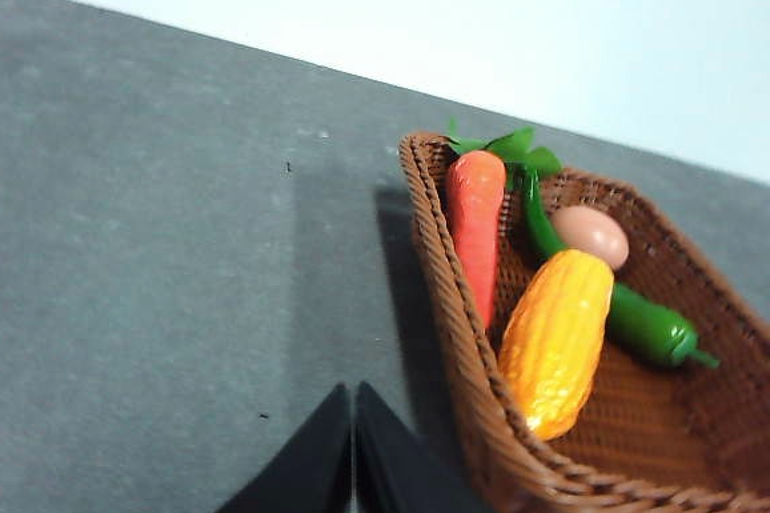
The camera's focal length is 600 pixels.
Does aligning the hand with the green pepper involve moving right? Yes
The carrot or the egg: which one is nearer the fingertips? The carrot
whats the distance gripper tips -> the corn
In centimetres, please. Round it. 19 cm
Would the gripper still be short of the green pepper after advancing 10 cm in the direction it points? Yes
